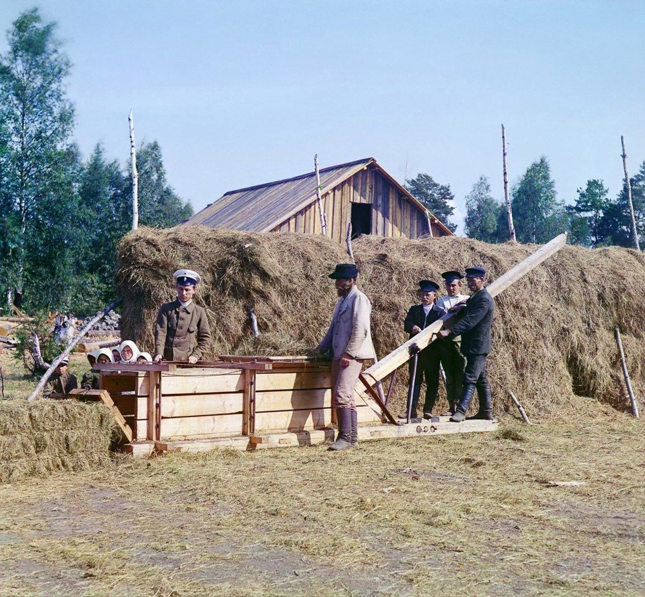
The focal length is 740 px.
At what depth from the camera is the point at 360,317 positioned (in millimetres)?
7785

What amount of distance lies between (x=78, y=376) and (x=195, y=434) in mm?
7688

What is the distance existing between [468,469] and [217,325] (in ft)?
15.4

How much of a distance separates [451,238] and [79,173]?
2001cm

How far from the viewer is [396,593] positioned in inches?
140

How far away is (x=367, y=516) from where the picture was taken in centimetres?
505

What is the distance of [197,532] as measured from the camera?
15.2 feet

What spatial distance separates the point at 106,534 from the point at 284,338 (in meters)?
4.09

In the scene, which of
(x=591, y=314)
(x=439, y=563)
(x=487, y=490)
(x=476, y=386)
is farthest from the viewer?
(x=591, y=314)

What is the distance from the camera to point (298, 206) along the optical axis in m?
20.5

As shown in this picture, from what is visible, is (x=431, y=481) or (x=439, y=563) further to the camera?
(x=431, y=481)

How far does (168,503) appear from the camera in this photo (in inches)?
214

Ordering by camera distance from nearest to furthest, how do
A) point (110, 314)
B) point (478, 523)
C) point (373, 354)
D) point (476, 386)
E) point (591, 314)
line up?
point (478, 523) < point (373, 354) < point (476, 386) < point (591, 314) < point (110, 314)

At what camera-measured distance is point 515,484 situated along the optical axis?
6.16 meters

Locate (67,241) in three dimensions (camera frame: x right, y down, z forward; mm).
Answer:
(-9243, -2068, 26766)

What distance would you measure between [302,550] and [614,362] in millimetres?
9122

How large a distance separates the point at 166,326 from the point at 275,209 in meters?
13.6

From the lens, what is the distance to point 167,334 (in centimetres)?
822

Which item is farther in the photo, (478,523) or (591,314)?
(591,314)

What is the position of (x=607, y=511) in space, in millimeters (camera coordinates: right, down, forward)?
(2039, 1523, 5277)

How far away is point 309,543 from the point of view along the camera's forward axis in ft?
14.4

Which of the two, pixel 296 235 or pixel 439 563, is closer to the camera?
pixel 439 563

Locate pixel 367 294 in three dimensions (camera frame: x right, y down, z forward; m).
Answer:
(0.68, -0.06, 11.02)
